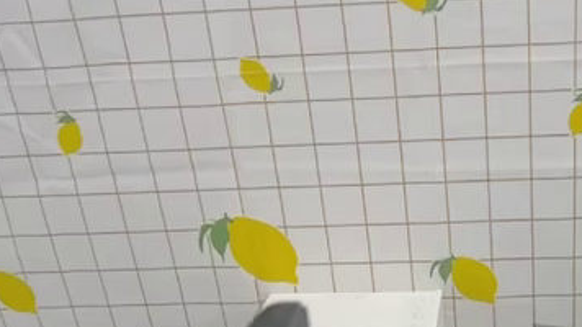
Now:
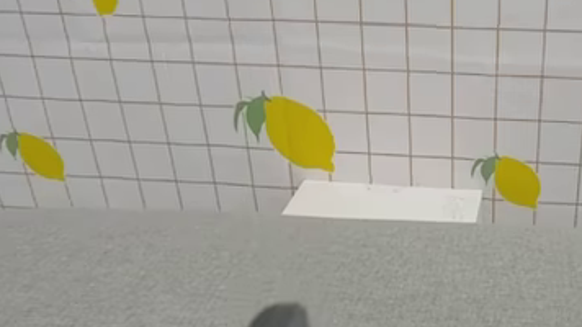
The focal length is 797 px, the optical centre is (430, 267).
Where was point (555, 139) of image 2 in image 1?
[506, 237]
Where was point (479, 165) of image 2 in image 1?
[437, 267]
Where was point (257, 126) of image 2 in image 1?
[222, 247]
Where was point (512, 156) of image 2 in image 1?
[467, 255]
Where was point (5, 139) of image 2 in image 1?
out of view
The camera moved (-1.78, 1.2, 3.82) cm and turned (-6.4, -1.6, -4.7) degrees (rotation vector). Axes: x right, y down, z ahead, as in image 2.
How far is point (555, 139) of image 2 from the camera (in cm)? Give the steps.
In image 1: (506, 237)
Lens distortion: small
Without the rotation = (506, 237) rotated by (6.4, 1.6, 4.7) degrees = (535, 154)
Parallax in x = 535 - 555 = -20 px
Pixels from centre = 535 - 430 = 105 px
Depth = (focal length * move right - pixels from centre * move ahead) / parallax = (797 * (-1.78) - 105 * 3.82) / (-20) = (-1418.66 - 401.1) / (-20) = -1819.76 / (-20) = 91.0 cm
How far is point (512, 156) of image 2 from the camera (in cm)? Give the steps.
In image 1: (467, 255)
Lens distortion: small
Without the rotation = (467, 255) rotated by (6.4, 1.6, 4.7) degrees = (494, 169)
Parallax in x = 494 - 512 = -18 px
Pixels from centre = 494 - 430 = 64 px
Depth = (focal length * move right - pixels from centre * move ahead) / parallax = (797 * (-1.78) - 64 * 3.82) / (-18) = (-1418.66 - 244.48) / (-18) = -1663.14 / (-18) = 92.4 cm
